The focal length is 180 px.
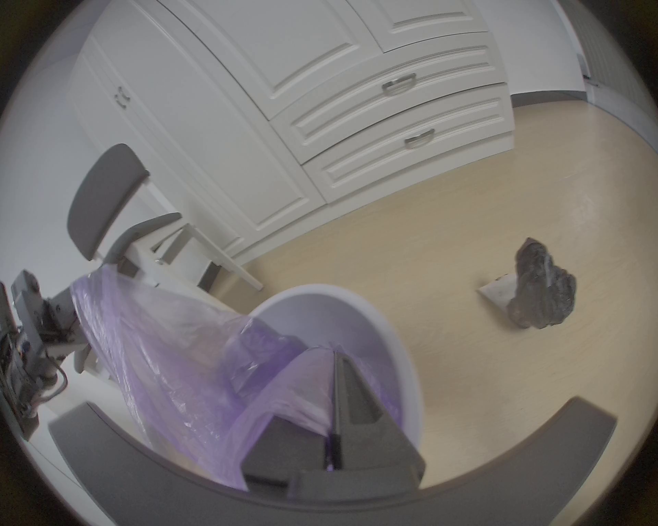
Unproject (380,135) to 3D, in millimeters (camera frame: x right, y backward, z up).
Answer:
(165, -478, 405)

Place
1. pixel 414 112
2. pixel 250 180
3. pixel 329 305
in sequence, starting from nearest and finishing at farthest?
pixel 329 305 → pixel 414 112 → pixel 250 180

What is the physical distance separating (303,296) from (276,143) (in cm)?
56.0

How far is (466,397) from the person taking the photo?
0.19 meters

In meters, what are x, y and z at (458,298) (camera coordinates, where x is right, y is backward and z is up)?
(0.255, -0.301, -0.068)

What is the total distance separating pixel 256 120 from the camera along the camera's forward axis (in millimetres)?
449

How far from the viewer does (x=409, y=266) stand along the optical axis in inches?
16.20

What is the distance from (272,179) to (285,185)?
0.179 feet

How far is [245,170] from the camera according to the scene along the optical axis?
578 millimetres

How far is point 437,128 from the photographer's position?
430 mm

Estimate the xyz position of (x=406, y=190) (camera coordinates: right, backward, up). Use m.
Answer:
(0.290, -0.603, 0.271)

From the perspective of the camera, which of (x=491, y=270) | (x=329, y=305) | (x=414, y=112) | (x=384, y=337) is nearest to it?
(x=384, y=337)

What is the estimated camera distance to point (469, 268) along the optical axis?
12.54 inches

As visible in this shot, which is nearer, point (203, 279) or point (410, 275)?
point (410, 275)

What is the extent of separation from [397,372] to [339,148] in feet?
2.02

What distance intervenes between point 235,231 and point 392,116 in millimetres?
808

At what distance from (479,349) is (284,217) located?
2.496ft

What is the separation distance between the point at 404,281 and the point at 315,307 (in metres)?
0.28

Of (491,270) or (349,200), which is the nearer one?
(491,270)

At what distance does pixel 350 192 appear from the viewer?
0.65m

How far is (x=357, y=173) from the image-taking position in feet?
1.92

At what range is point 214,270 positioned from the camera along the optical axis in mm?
1162

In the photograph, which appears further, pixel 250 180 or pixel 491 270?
pixel 250 180
